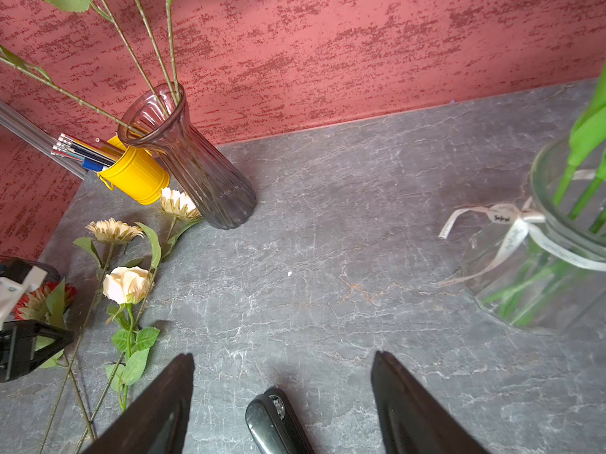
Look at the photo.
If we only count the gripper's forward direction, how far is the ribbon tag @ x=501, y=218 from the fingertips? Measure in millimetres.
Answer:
136
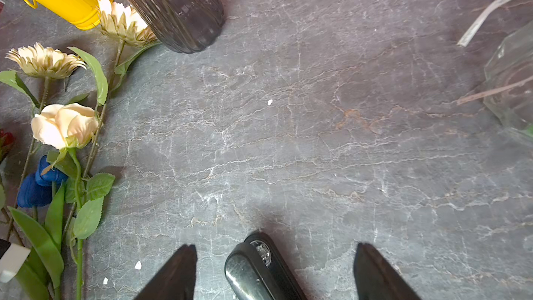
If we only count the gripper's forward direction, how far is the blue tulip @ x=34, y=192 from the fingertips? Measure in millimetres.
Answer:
205
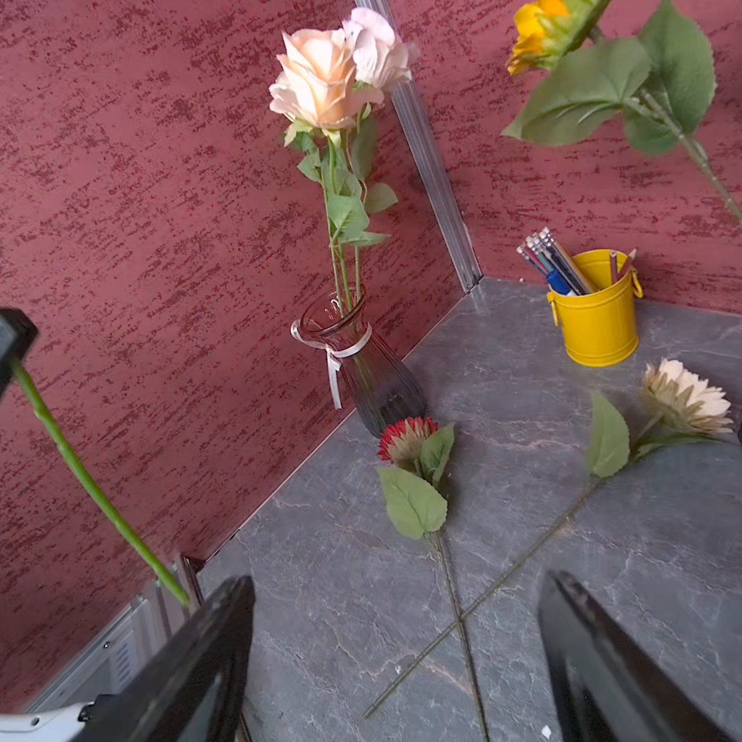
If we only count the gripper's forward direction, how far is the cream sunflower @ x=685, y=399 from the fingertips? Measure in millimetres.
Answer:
297
